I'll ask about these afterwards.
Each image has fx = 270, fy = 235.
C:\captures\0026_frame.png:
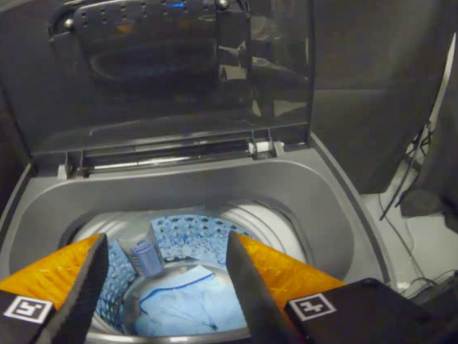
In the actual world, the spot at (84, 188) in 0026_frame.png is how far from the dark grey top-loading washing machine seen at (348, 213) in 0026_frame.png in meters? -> 0.286 m
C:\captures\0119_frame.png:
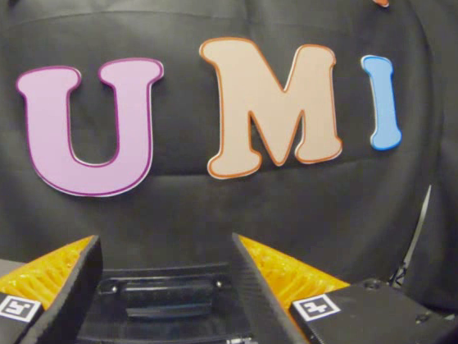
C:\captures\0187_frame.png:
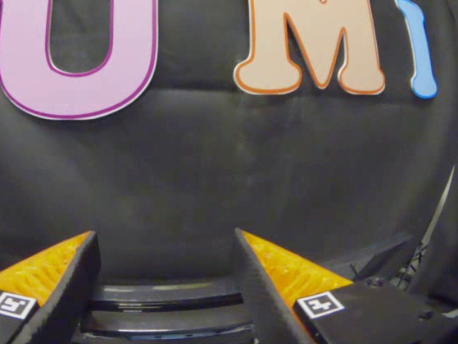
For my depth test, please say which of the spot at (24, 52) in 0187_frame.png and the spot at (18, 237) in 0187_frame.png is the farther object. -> My answer is the spot at (18, 237) in 0187_frame.png.
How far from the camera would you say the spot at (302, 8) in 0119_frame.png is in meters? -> Maybe 0.534 m.
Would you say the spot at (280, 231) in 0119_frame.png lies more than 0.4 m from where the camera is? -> yes
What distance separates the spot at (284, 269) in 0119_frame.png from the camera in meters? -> 0.113 m or so.
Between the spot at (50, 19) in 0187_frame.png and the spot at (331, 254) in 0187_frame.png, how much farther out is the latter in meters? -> Looks like 0.251 m.
